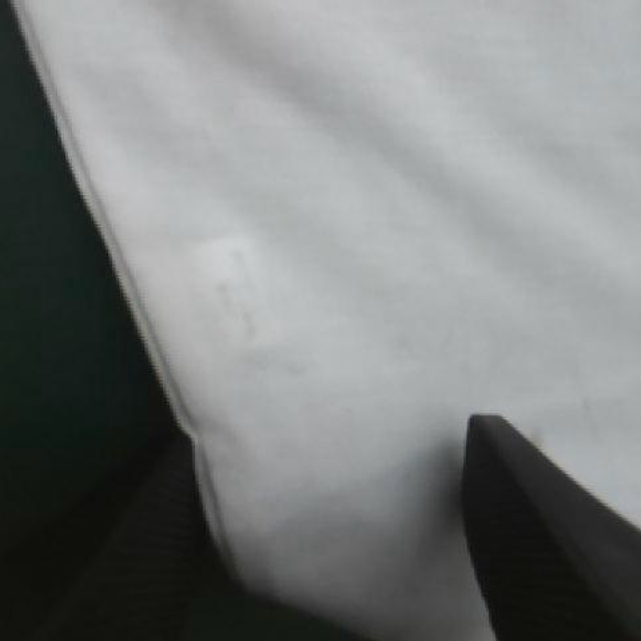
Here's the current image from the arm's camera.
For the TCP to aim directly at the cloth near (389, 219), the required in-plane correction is 0.8 cm right and 4.2 cm up.
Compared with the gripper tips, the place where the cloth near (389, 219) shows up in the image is higher.
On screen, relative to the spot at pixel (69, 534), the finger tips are higher.
